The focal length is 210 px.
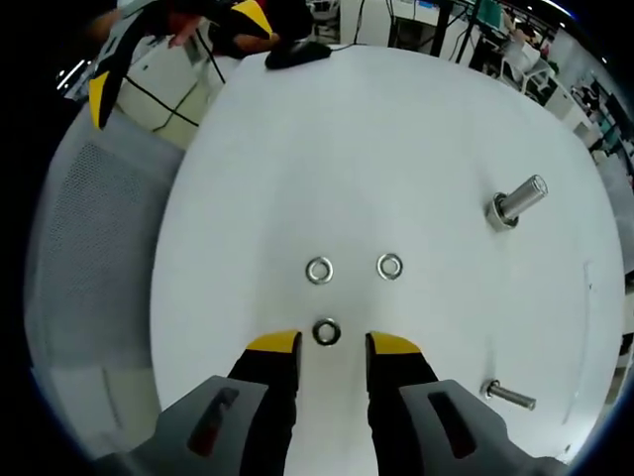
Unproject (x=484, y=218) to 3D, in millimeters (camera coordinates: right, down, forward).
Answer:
(144, -22, 148)

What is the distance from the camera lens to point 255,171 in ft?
0.57

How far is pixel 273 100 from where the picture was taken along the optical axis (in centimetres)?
20.6

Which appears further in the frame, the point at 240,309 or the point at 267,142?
the point at 267,142

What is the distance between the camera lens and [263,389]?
6.0cm

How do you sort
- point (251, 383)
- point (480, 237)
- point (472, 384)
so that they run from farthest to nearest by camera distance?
1. point (480, 237)
2. point (472, 384)
3. point (251, 383)

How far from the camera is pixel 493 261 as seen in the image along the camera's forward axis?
137 mm

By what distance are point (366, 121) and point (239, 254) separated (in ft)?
0.57

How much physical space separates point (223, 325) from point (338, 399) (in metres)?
0.10

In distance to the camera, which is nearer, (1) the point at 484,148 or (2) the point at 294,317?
(2) the point at 294,317

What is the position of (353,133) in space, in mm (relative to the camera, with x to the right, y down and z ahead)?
(27, -105, 181)

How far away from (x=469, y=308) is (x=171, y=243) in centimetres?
25.7

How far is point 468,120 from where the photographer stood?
18.9 centimetres

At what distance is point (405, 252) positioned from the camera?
0.472 ft

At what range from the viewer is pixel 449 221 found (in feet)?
0.49

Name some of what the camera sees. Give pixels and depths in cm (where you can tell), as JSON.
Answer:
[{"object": "large bolt", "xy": [514, 200]}, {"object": "tabletop", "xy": [296, 149], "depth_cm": 17.7}]

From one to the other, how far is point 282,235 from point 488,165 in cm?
22.6

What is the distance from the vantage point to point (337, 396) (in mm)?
115
